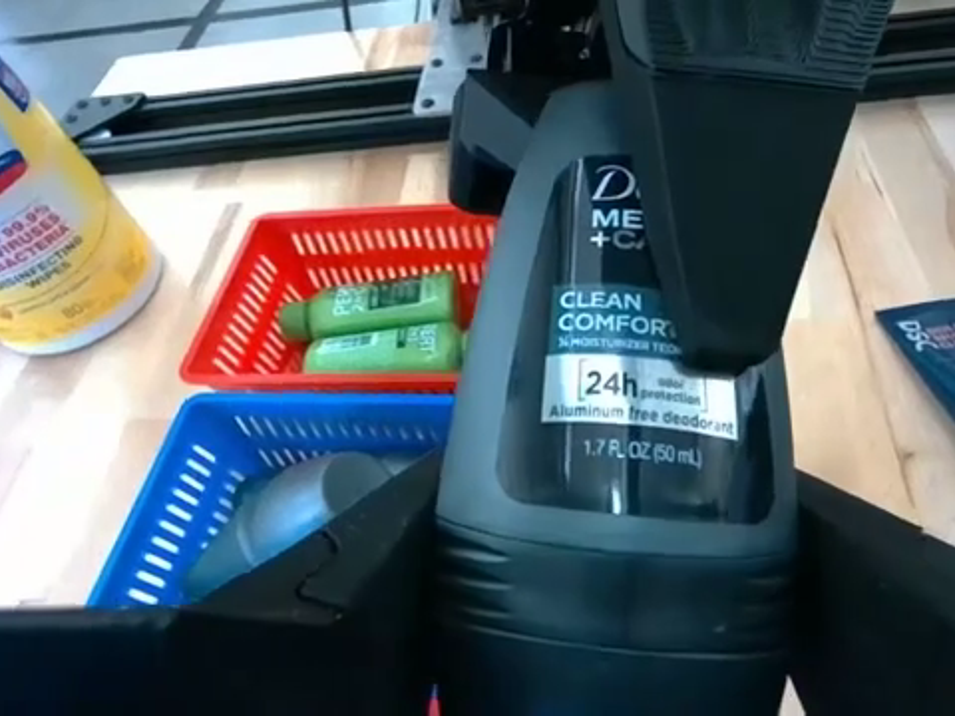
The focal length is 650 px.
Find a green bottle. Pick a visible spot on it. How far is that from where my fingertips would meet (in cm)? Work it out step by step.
Where the fingertips would meet: at (602, 477), depth ~ 11.0 cm
Green bottle: at (406, 301), depth ~ 34.3 cm
Forward = object depth - fingertip depth = 34.3 - 11.0 = 23.3 cm
Right of the fingertips ~ -8.2 cm
Down from the fingertips ~ -5.3 cm
Distance = sqrt(forward**2 + right**2 + down**2) = sqrt(23.3**2 + (-8.2)**2 + (-5.3)**2) = 25.3 cm
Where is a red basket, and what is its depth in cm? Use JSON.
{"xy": [309, 251], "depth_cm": 36.7}
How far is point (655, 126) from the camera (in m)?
0.08
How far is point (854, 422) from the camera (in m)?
0.30
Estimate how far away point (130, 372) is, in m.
0.38
